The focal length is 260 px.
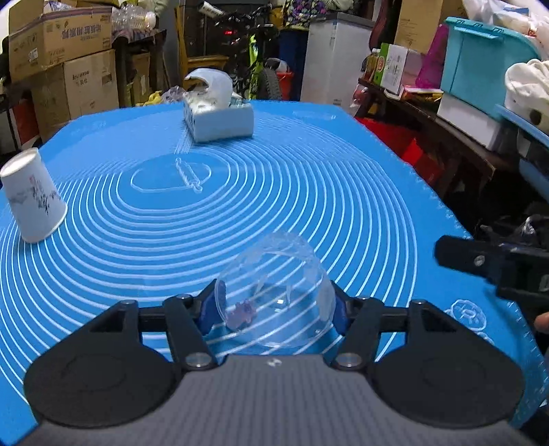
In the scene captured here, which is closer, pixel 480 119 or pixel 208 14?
pixel 480 119

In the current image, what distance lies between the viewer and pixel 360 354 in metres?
0.061

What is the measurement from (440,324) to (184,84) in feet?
7.106

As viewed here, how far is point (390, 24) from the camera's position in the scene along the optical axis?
859mm

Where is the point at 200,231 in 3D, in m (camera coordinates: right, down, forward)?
(-0.064, 0.006, 0.213)

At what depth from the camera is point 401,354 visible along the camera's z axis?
2.22 inches

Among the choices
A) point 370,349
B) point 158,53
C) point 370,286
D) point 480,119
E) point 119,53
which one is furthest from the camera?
point 158,53

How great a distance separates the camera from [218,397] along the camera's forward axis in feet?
0.150

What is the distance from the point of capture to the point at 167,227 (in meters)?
0.212

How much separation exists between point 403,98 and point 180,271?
3.159 ft

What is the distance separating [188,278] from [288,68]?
230.0 cm

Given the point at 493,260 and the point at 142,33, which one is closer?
the point at 493,260

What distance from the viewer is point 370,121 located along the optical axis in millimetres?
1001

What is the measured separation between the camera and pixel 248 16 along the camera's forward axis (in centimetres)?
110.0

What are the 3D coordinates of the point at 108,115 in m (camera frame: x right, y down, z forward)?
(-0.385, -0.248, 0.458)

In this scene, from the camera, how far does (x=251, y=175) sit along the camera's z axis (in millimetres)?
288

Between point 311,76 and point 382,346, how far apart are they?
1870mm

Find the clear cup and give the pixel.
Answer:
(275,292)
